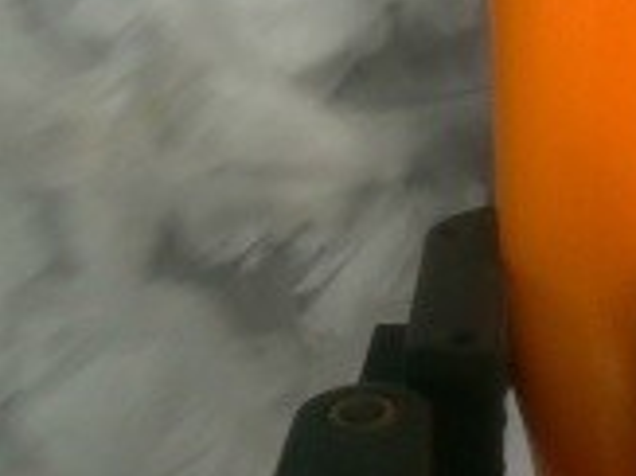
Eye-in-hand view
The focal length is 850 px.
the spot at (353,392) depth from viewpoint: 77 millimetres
straight-line distance the spot at (353,392) to the spot at (548,91): 35 millimetres
the spot at (306,392) range from camera: 159 millimetres
viewer distance to the spot at (306,286): 158 millimetres
the spot at (33,419) z-depth: 160 millimetres
depth at the spot at (540,212): 86 millimetres
the spot at (306,392) ↔ the spot at (13,423) distance: 49 millimetres
